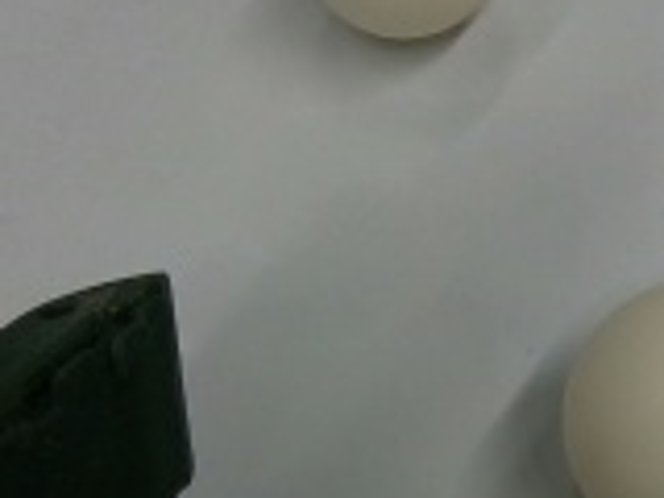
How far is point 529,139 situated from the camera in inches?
6.78

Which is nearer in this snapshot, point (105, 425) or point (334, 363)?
point (105, 425)

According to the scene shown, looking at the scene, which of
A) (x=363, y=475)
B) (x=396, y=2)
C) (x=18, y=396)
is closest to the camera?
(x=18, y=396)

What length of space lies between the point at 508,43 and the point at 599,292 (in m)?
0.059

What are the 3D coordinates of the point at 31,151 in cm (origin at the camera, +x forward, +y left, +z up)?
(19.5, 5.7, 1.9)

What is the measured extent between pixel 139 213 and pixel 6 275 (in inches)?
1.00

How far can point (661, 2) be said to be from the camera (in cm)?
18.1

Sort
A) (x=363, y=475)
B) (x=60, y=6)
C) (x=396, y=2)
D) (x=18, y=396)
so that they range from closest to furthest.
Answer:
(x=18, y=396) → (x=363, y=475) → (x=396, y=2) → (x=60, y=6)

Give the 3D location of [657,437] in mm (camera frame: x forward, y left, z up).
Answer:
(107, -41, -24)

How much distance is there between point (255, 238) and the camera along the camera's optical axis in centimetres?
17.4

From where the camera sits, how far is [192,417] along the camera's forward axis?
16.0cm

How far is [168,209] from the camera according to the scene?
182mm

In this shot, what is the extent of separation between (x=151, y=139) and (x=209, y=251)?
30 mm

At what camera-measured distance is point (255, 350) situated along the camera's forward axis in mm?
164

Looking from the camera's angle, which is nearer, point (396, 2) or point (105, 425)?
point (105, 425)

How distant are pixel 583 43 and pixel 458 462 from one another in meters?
0.090

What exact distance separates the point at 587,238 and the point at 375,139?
0.153 ft

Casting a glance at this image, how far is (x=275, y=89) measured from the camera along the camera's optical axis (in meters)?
0.191

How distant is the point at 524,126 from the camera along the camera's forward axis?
174 mm

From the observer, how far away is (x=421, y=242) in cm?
16.7

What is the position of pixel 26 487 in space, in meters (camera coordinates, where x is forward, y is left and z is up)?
(0.073, 0.022, -0.018)

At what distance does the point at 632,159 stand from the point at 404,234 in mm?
46

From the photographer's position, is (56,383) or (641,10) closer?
(56,383)
